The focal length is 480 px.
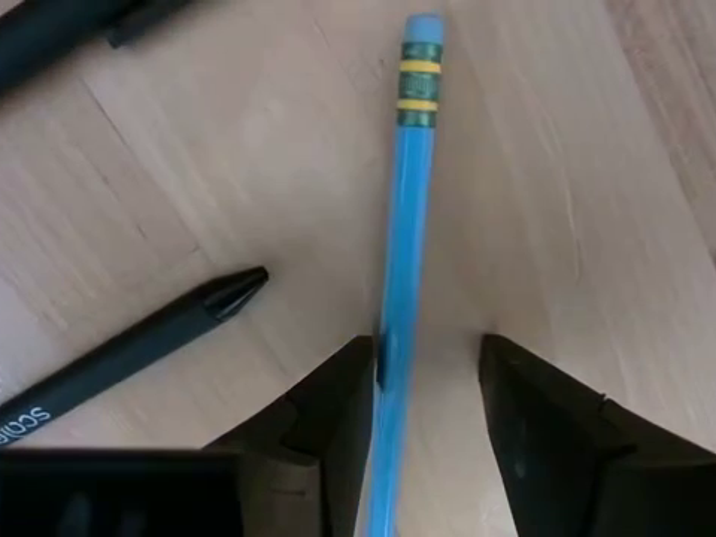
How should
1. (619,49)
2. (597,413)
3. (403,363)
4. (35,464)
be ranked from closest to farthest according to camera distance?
(35,464), (597,413), (619,49), (403,363)

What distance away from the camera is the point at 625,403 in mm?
106

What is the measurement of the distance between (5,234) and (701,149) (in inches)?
5.93

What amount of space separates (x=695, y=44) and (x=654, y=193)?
28 millimetres

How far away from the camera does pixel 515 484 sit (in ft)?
0.28

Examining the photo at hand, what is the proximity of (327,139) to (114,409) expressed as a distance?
3.46 inches

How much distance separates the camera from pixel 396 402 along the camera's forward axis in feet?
0.36

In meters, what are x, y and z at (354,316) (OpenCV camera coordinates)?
(-0.001, 0.011, 0.109)

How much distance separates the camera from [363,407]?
0.08m

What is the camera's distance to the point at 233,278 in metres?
0.11

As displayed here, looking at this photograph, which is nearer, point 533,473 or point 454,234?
point 533,473

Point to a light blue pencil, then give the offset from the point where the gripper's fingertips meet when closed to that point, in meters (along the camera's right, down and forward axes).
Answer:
(410, 194), offset (-0.006, -0.035, -0.012)

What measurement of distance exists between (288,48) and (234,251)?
0.04 m

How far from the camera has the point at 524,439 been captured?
8.1cm

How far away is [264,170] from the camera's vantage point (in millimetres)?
102

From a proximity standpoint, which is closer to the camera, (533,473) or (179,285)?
(533,473)

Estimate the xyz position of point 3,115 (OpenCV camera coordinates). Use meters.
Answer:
(-0.075, -0.033, 0.107)

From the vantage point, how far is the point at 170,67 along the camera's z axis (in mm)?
99
